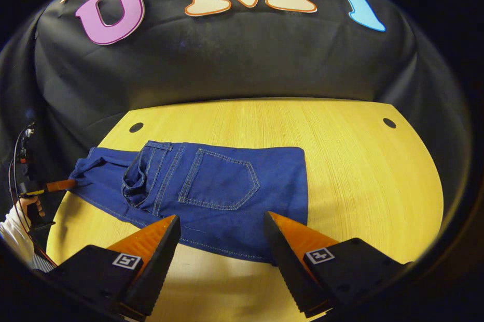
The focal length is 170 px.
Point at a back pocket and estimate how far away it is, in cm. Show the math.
Position in the image: (221, 185)
Edge pixels: (187, 174), (254, 193)
Apparent size = √((254 − 187)² + (193 − 174)²) = 70 px
Real size ≈ 12.3 cm
Depth = focal length × real size ÷ apparent size = 170 × 12.3 ÷ 70 = 29.9 cm
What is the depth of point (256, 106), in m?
0.51
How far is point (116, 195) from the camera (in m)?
0.32
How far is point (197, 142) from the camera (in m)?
0.44
